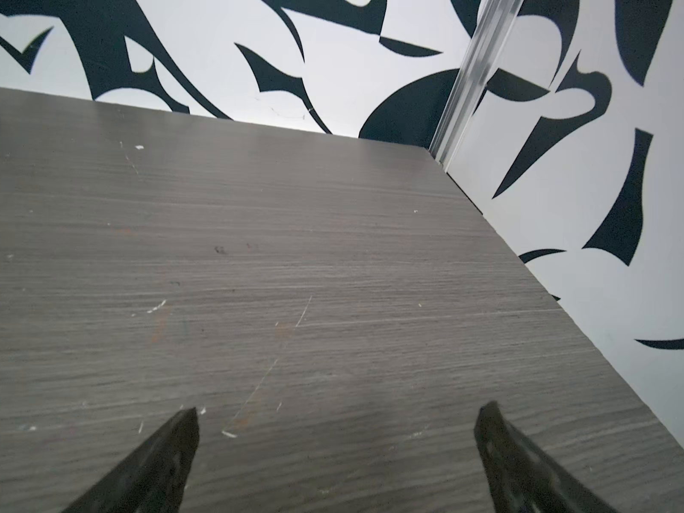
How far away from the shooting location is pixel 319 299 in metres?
0.213

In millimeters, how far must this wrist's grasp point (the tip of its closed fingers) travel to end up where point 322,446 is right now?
66

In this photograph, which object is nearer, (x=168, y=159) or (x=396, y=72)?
(x=168, y=159)

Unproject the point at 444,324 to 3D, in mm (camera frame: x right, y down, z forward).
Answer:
(79, 49, 222)

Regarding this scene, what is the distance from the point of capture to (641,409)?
0.205m

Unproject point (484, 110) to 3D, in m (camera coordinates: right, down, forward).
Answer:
(0.224, -0.215, 0.456)

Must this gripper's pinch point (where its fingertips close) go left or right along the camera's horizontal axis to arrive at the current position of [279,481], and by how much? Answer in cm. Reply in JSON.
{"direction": "left", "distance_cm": 2.7}

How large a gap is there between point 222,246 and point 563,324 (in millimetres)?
296

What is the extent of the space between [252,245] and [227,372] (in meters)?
0.105

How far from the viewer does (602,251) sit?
0.295m

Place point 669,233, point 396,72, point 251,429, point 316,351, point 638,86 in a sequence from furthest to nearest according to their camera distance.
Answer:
point 396,72, point 638,86, point 669,233, point 316,351, point 251,429

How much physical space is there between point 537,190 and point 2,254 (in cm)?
50.7

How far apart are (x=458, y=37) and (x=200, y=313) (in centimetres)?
50.6

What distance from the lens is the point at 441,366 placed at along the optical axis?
0.195 meters

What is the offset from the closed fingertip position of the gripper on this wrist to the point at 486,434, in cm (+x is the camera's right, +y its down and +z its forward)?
(5.1, 0.5, 0.3)

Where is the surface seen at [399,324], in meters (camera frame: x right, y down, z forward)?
(0.043, 0.047, 0.214)

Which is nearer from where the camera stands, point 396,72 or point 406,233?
point 406,233

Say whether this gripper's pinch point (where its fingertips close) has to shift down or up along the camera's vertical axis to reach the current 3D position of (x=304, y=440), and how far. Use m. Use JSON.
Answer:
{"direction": "down", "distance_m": 0.037}

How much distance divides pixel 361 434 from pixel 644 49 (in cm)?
39.5

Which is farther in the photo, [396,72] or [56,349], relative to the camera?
[396,72]

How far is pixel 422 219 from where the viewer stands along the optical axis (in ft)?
1.074

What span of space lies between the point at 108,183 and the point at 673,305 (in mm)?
501

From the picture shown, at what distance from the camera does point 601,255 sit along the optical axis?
11.63 inches

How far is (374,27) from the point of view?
1.348 feet

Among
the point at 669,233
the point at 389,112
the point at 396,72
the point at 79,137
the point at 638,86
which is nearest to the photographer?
the point at 669,233

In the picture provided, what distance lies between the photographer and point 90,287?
0.594 feet

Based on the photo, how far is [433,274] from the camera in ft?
0.864
